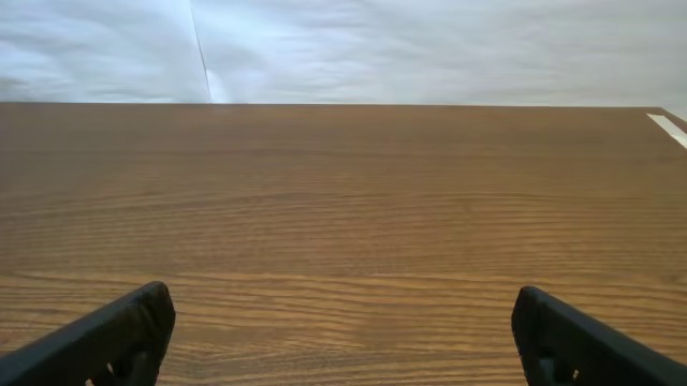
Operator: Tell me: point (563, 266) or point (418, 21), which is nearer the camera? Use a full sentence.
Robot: Of point (563, 266) and point (418, 21), the camera is closer to point (563, 266).
